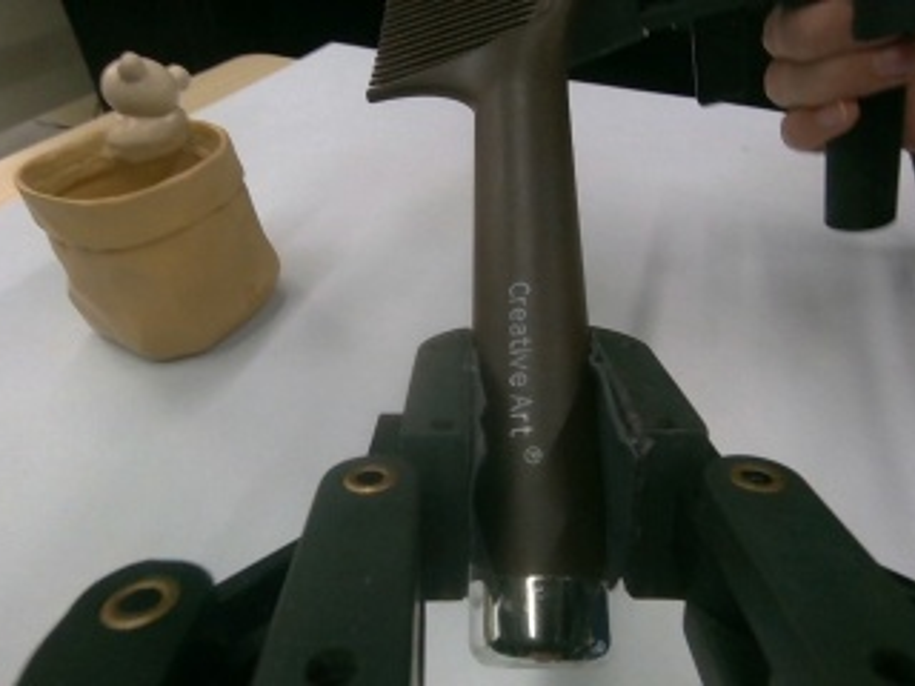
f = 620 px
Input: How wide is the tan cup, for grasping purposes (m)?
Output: ~0.072 metres.
